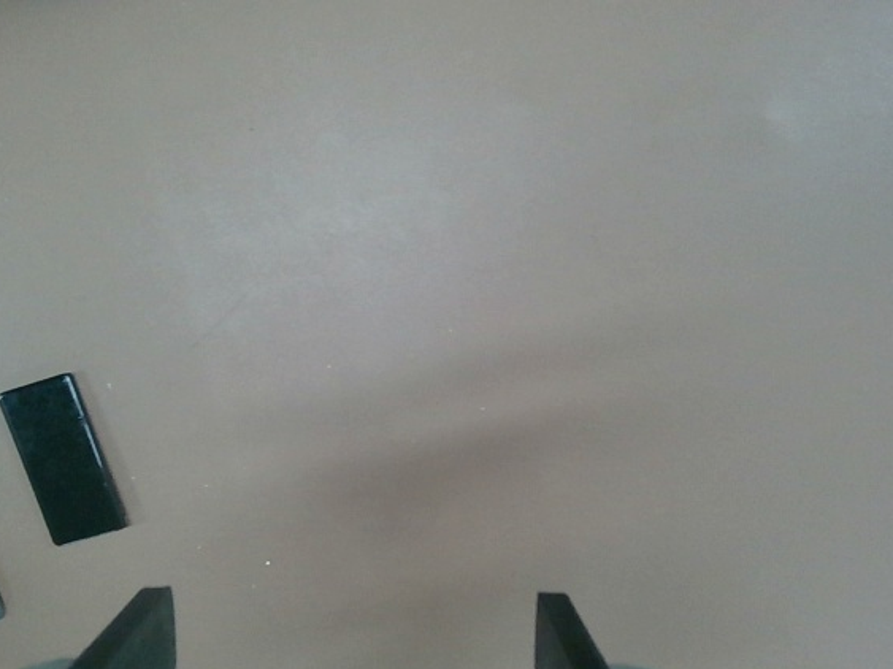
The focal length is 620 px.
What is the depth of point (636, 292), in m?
0.563
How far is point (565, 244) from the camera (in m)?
0.557
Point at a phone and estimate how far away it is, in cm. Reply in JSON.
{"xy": [46, 416], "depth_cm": 57.8}
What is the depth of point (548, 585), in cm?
60.3
